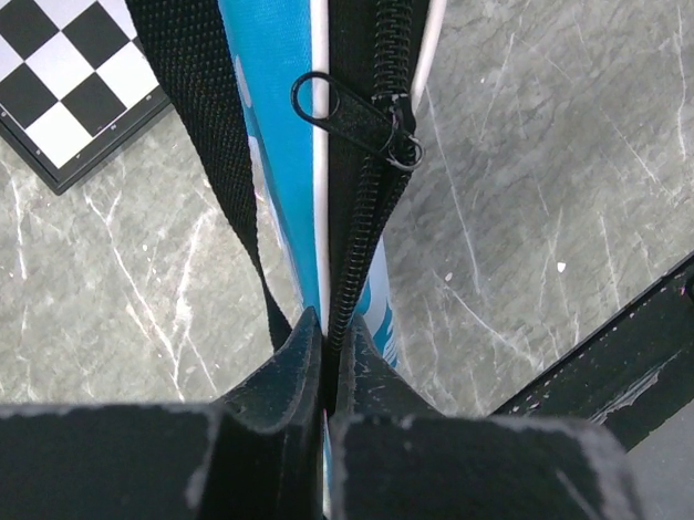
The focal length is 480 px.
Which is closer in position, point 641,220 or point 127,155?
point 127,155

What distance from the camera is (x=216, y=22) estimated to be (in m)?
0.105

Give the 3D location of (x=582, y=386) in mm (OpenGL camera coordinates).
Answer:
(229, -123, -454)

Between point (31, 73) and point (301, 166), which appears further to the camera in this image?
point (31, 73)

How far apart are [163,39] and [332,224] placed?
5.8 centimetres

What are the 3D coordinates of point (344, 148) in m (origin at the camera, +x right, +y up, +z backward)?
(0.000, 0.022, -0.095)

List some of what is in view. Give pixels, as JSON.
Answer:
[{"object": "black strap", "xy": [196, 126]}]

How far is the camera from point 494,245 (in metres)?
0.427

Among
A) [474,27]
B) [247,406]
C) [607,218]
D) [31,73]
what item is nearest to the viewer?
[247,406]

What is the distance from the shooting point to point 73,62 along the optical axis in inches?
14.20

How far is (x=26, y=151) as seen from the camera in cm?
36.7

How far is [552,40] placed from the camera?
40.3 cm

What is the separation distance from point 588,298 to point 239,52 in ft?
1.396

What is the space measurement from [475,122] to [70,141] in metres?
0.327

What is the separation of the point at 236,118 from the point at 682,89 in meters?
0.462

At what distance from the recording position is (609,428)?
0.459 m

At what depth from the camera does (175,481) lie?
32 mm

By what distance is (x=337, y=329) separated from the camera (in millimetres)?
117
